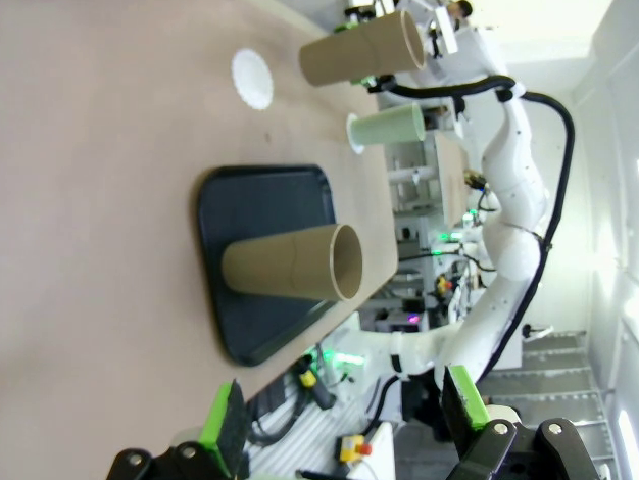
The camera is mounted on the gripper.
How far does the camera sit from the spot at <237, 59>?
495mm
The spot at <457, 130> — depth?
2996mm
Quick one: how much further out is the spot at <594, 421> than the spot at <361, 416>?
1980mm
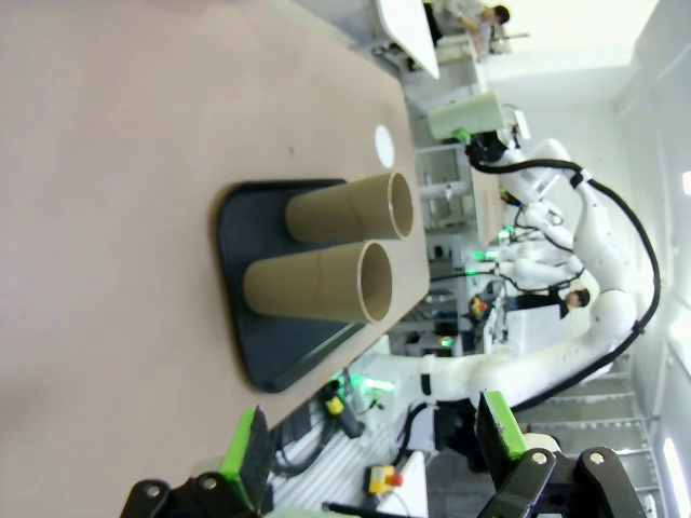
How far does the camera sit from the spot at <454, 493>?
3398mm
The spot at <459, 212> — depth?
3230mm
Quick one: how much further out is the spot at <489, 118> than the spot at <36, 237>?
512mm
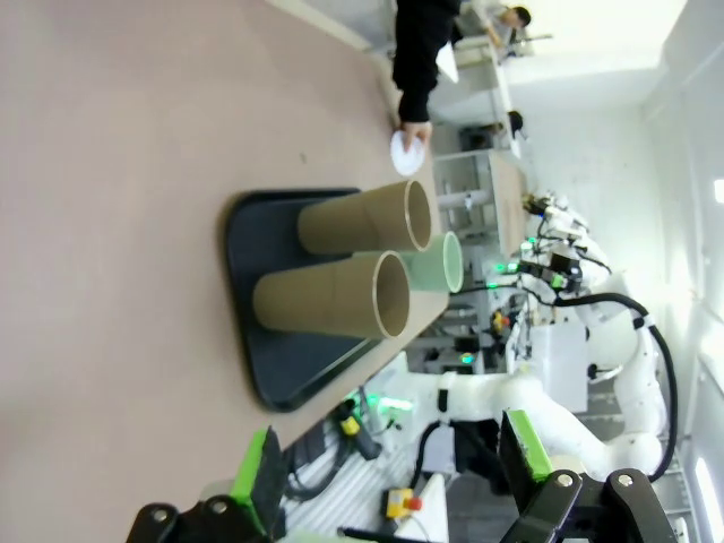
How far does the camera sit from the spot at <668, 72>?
2979mm
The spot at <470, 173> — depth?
3803mm
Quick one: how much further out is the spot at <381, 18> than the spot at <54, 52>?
2884mm
